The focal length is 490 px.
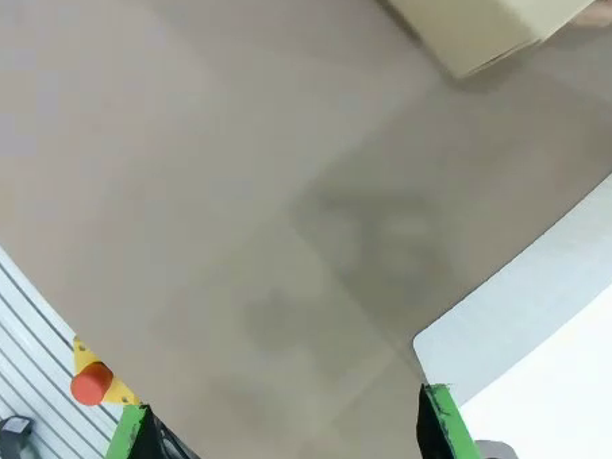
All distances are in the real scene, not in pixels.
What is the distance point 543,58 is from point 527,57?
0.016 meters

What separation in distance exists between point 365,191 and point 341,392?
17.4 centimetres

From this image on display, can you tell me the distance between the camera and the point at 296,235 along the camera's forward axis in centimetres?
38.6

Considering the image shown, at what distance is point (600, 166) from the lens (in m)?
0.379

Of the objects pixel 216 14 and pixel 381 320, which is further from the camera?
pixel 381 320

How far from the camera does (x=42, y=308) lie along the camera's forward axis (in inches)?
20.70

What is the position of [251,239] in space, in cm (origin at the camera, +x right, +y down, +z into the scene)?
(-4.3, 0.8, 38.6)

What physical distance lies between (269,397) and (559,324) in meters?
0.253

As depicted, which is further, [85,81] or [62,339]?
[62,339]

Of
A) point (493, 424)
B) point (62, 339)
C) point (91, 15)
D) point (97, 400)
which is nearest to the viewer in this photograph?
point (493, 424)

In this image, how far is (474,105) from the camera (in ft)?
1.217

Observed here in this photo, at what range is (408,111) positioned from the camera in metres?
0.372

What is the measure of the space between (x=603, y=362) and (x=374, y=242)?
0.647ft

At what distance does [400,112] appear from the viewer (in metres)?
0.372

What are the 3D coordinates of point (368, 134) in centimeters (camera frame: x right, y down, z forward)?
(4.8, -7.4, 37.4)

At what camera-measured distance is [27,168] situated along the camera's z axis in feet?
1.220

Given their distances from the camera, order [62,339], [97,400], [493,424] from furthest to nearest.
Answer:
[62,339] > [97,400] > [493,424]

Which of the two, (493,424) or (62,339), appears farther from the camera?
(62,339)

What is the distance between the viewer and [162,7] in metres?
0.354

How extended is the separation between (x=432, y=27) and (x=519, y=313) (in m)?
0.212

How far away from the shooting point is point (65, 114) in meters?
0.366

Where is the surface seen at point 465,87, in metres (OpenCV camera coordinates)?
(0.128, -0.116, 0.369)

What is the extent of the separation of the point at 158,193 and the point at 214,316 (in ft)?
0.364
